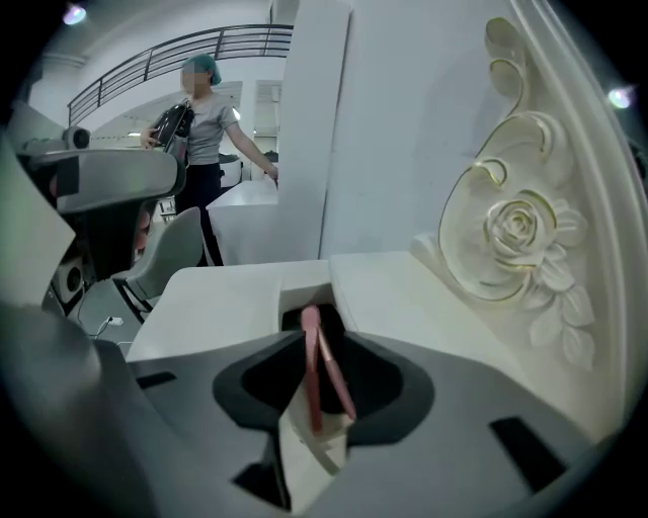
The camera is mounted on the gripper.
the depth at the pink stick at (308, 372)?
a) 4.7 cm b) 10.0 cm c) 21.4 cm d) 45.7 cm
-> b)
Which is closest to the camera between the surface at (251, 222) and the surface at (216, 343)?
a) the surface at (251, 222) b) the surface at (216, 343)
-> b)
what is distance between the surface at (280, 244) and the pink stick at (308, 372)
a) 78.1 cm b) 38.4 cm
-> a)
